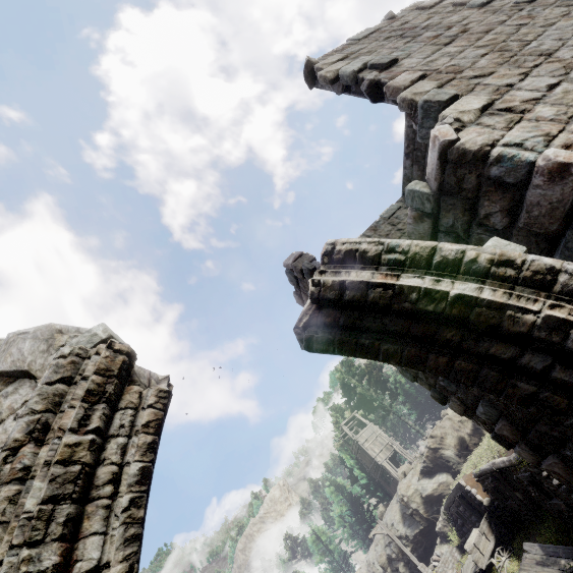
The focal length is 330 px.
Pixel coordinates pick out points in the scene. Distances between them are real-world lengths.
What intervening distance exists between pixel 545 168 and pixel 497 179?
451mm

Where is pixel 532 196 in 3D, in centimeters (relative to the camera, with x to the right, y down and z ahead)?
(238, -87, 312)

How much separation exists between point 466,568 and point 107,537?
21.6 m

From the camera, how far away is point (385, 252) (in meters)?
2.40

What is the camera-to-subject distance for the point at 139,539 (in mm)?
2097

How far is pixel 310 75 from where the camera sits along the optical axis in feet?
21.0

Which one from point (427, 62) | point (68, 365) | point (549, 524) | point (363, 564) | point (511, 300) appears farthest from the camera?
point (363, 564)

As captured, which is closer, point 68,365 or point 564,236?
point 68,365

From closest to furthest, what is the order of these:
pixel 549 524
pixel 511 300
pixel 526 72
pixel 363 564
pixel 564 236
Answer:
pixel 511 300 → pixel 564 236 → pixel 526 72 → pixel 549 524 → pixel 363 564

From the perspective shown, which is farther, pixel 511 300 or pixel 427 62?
pixel 427 62

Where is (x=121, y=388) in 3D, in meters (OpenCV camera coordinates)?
(-1.26, 0.77, 2.52)

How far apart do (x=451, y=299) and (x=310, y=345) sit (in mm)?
1078

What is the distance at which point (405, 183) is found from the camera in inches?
445

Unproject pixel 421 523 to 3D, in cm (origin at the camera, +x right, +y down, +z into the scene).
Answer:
(1138, 1986, 2845)

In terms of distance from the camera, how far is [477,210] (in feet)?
12.1

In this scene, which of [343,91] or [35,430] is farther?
[343,91]

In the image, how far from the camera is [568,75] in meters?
3.79

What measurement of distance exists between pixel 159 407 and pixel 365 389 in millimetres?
48514

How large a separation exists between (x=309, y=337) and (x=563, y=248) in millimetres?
2742

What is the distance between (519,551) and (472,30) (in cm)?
2024

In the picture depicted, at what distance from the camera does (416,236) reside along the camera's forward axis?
4620 mm

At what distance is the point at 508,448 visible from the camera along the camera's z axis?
6.56m

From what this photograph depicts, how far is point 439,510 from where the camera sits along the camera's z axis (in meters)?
27.8
